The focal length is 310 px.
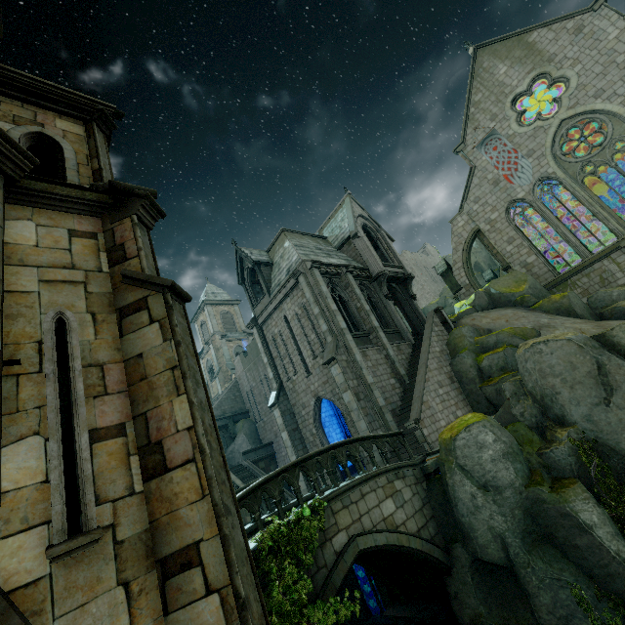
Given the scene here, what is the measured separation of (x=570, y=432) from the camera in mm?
10148

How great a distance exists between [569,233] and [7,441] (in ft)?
97.8

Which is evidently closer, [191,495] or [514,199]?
[191,495]

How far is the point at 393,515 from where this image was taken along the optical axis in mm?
9961

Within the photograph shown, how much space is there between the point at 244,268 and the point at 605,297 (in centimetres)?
2500

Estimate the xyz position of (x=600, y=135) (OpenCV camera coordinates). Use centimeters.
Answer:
(3135, -1932, 3406)

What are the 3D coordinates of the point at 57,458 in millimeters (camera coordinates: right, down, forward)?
(-3058, 1748, 3742)

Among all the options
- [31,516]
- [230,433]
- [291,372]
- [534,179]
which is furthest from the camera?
[230,433]

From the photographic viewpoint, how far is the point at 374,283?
80.1 feet

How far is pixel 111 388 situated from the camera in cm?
455

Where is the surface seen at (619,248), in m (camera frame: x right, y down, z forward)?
(19.99, -4.16, 20.34)

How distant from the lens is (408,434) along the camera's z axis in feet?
50.0

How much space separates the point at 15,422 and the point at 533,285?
1062 inches

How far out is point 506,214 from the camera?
25328 millimetres

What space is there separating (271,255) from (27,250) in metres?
21.9

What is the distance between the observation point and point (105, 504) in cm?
381

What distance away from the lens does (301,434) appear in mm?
20844

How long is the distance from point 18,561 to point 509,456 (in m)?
12.0

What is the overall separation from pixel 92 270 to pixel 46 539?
3.86 meters

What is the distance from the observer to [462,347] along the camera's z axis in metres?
18.9

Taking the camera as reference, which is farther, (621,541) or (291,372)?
(291,372)

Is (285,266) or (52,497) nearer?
(52,497)

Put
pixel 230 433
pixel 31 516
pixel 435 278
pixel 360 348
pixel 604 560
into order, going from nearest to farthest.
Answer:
1. pixel 31 516
2. pixel 604 560
3. pixel 360 348
4. pixel 230 433
5. pixel 435 278
